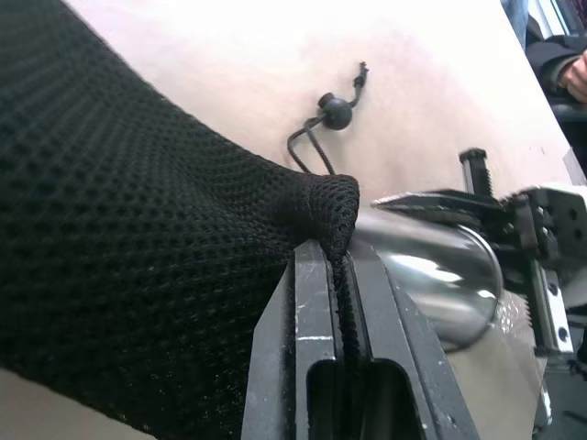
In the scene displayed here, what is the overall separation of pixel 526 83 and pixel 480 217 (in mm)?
412

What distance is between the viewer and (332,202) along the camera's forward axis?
0.307 feet

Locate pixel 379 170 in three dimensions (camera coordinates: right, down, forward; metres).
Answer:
(0.050, -0.030, 0.211)

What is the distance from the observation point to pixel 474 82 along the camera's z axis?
35.3 centimetres

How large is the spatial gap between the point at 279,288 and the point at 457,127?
0.927ft

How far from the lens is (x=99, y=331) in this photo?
0.073 m

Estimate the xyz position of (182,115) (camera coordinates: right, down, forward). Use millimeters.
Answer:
(-41, -39, 132)

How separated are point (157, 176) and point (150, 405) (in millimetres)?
54

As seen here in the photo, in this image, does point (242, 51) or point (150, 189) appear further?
point (242, 51)

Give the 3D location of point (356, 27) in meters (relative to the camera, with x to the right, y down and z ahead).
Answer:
(0.042, -0.130, 0.241)

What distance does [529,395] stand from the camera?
0.239 meters

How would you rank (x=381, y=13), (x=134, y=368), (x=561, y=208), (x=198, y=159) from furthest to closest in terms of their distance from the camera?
(x=381, y=13) > (x=561, y=208) > (x=198, y=159) > (x=134, y=368)

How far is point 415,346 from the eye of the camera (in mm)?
60

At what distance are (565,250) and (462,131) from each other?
181 mm

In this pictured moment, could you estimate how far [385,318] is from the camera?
63 mm

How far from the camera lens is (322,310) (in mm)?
65

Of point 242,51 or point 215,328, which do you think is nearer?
point 215,328

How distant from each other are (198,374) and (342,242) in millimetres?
43

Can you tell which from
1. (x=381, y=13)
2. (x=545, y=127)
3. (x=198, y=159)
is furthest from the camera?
(x=545, y=127)

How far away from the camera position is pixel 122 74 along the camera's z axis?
0.127m

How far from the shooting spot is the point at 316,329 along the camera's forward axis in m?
0.061

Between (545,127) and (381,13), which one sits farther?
(545,127)
